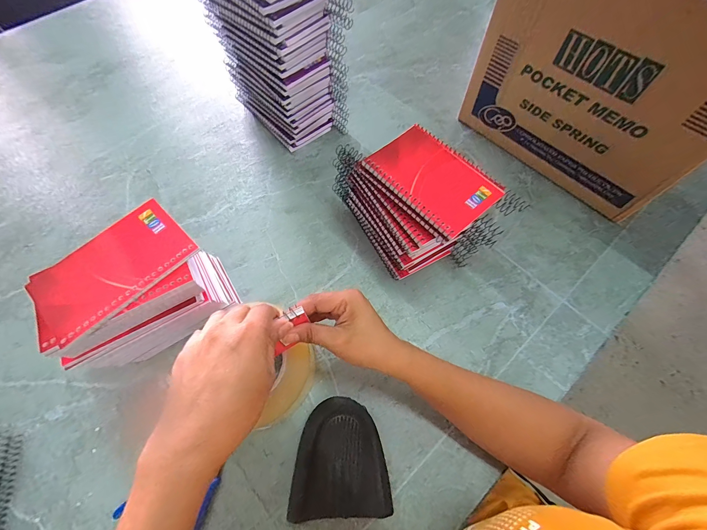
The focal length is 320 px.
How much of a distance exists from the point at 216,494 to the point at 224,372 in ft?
0.741

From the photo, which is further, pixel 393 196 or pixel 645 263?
pixel 645 263

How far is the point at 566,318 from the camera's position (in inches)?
15.95

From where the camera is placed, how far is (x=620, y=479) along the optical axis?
23.7 centimetres

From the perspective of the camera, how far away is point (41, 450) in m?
0.354

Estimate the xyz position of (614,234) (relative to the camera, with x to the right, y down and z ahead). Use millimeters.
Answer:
(367, -43, 449)

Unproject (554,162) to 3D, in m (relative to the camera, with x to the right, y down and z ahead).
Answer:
(0.292, -0.149, 0.463)

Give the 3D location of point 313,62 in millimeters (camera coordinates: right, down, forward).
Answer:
(-57, -288, 453)

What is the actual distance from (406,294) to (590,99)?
1.047ft

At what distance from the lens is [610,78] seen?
1.168 feet

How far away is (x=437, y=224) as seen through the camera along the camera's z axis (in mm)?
315

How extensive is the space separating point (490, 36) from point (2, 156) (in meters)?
0.820

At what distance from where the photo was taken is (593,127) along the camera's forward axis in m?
0.397

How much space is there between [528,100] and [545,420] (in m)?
0.403

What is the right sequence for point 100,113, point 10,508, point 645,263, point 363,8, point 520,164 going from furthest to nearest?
point 363,8 → point 100,113 → point 520,164 → point 645,263 → point 10,508

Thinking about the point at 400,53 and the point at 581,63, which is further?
the point at 400,53

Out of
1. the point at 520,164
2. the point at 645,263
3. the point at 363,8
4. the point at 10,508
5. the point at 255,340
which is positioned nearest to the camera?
the point at 255,340

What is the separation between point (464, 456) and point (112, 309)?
374mm

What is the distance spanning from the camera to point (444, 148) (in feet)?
1.168

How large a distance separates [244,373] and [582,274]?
444mm

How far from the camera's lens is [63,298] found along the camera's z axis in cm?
27.5

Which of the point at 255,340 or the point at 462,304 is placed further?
the point at 462,304

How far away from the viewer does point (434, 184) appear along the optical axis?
0.330 meters
